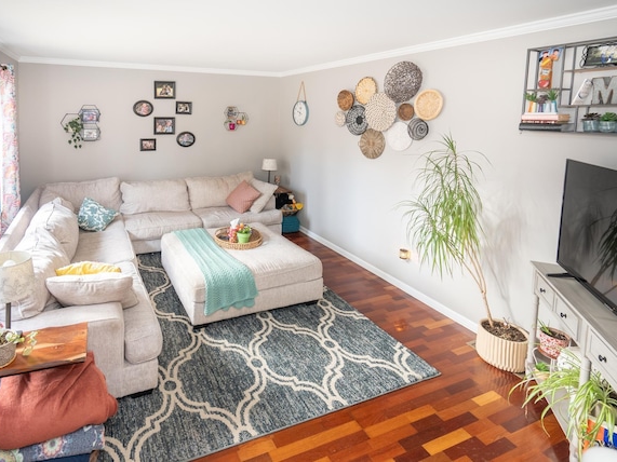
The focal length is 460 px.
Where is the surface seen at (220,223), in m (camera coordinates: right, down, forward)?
(-1.12, -0.09, 5.81)

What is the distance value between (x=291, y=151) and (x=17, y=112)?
3.55 m

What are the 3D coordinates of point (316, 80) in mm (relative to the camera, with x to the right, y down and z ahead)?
(96, -1962, 5930)

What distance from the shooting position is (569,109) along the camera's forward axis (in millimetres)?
3003

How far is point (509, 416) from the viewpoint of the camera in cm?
284

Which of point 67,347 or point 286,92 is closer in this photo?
point 67,347

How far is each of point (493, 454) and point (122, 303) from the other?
2434mm

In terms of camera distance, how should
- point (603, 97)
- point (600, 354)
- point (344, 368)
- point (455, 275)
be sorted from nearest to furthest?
point (600, 354) < point (603, 97) < point (344, 368) < point (455, 275)

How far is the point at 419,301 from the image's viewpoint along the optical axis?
446cm

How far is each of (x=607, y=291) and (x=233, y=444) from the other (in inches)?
84.1

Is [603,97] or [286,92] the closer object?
[603,97]

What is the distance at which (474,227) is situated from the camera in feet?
12.1

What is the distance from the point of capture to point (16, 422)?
1.97 metres

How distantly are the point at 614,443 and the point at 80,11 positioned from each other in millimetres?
3875

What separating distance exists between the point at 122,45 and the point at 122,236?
6.44 feet

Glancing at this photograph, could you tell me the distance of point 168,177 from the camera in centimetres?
651

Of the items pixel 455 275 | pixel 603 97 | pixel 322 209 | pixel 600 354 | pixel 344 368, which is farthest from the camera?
pixel 322 209

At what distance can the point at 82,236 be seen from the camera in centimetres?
493

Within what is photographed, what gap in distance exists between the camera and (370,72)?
4.85m

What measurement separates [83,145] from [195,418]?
4537 mm

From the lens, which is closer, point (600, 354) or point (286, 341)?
point (600, 354)

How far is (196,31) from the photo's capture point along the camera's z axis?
358 centimetres

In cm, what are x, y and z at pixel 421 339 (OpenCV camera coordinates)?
(93, 89, 376)
